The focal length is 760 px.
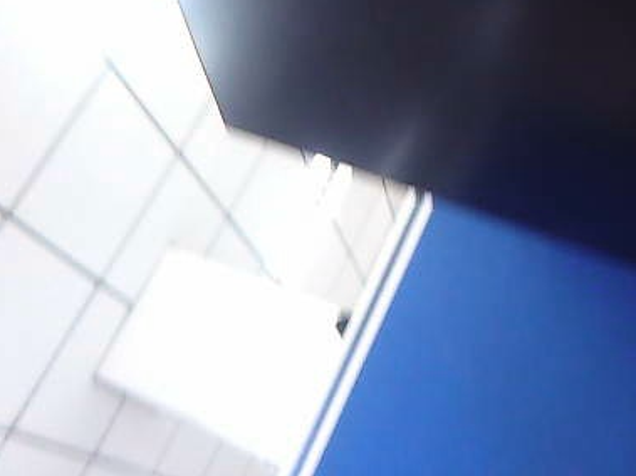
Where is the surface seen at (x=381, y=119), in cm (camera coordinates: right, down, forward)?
(3.0, -5.5, 35.3)

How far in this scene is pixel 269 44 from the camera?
1.142ft

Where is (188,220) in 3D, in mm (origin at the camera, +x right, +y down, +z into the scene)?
(-514, -71, 3144)

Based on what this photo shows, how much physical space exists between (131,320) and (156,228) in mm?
370

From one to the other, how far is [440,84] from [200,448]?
359.3cm

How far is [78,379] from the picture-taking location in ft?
9.414

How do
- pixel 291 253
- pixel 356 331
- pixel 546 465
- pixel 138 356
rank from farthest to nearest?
pixel 291 253 → pixel 138 356 → pixel 356 331 → pixel 546 465

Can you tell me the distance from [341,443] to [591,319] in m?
0.218

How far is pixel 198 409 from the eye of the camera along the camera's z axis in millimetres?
2831

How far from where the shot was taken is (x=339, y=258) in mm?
4452

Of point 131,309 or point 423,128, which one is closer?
point 423,128

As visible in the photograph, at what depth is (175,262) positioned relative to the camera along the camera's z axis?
3101 millimetres

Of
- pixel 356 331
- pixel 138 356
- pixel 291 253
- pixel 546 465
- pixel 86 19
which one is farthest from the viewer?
pixel 291 253

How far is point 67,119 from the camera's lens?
2460mm

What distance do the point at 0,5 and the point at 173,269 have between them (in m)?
1.230

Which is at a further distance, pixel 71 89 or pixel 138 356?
pixel 138 356

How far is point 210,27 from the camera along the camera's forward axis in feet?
1.176

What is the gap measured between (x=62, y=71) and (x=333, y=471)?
208.6 cm

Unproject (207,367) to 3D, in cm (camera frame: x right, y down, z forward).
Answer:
(-40.5, 48.1, 289.3)

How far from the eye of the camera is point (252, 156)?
342.5 centimetres

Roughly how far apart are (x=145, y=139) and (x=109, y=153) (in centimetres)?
16.8

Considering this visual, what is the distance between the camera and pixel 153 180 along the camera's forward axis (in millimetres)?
2906

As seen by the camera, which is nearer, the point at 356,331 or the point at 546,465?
the point at 546,465
